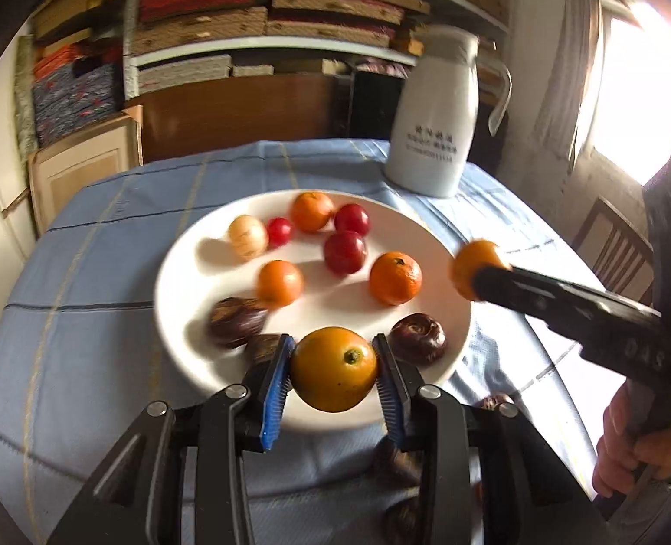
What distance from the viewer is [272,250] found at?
256mm

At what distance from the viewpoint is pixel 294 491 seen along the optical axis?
0.385ft

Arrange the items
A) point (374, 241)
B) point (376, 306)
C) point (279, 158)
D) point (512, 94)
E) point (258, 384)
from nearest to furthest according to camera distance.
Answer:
1. point (258, 384)
2. point (376, 306)
3. point (374, 241)
4. point (279, 158)
5. point (512, 94)

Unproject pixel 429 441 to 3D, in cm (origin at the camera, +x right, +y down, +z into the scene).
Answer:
(2.6, 4.7, 6.0)

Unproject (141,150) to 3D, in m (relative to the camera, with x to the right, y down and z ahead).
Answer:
(-0.764, -0.489, 0.766)

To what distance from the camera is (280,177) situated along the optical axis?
0.403 metres

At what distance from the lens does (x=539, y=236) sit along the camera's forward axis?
37.0 centimetres

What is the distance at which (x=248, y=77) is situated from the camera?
2.638ft

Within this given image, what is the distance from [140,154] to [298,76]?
0.705 meters

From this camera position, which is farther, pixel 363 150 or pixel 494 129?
pixel 363 150

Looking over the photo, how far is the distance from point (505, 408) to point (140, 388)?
8.54 inches

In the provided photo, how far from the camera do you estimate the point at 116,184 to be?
1.181 ft

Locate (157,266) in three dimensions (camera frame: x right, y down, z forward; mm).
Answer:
(-184, -6, 232)

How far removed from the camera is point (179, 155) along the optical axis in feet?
2.878

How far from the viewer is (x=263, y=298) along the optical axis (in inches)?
7.47

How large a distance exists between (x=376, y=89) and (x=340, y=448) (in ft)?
3.890

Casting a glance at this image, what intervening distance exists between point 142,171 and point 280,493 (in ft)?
1.832

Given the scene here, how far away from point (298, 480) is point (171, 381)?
0.111 m

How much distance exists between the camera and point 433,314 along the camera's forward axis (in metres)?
0.211

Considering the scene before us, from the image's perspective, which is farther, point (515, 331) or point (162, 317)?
point (515, 331)

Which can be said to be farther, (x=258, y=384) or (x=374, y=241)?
(x=374, y=241)

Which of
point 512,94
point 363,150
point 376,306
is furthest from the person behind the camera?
point 512,94

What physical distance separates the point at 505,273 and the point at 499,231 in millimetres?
322
